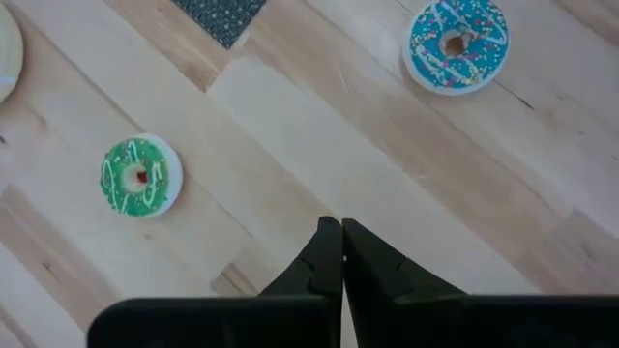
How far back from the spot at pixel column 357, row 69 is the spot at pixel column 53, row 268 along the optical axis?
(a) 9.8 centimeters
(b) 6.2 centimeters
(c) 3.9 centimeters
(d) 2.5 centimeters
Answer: (c) 3.9 centimeters
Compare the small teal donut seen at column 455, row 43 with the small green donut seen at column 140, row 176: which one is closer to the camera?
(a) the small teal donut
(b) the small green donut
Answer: (a) the small teal donut
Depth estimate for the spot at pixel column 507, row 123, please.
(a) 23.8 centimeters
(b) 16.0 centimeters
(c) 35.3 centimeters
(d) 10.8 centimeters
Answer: (b) 16.0 centimeters
